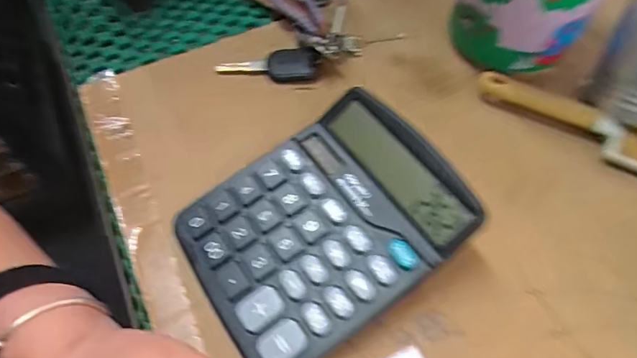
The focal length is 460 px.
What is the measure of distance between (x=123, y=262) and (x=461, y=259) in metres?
0.200

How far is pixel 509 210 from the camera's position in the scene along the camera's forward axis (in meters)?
0.280

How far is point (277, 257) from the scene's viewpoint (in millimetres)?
249

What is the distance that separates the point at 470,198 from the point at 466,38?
0.519ft

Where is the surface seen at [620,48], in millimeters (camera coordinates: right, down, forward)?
(203, -87, 304)

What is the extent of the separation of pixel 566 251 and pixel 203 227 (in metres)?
0.213

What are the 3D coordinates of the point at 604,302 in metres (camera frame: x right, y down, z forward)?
(0.158, 0.068, 0.250)

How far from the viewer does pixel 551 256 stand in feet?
0.870

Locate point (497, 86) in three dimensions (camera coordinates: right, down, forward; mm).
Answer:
(126, -65, 322)

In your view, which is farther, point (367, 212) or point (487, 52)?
point (487, 52)

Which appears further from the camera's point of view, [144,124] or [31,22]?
[31,22]

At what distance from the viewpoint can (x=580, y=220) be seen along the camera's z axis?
10.99 inches

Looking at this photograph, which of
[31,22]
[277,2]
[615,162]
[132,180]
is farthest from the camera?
[31,22]

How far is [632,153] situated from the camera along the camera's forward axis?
292 millimetres

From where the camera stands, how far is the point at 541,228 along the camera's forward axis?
0.905ft

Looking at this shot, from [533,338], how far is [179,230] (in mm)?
203

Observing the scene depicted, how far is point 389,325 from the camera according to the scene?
0.245 m

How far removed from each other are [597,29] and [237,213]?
11.26 inches

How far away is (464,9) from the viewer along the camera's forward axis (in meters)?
0.330

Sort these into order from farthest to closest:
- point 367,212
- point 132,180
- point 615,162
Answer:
point 132,180, point 615,162, point 367,212

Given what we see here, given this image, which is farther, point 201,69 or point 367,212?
point 201,69

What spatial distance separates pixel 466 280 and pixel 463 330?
27mm

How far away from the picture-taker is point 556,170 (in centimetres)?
30.0
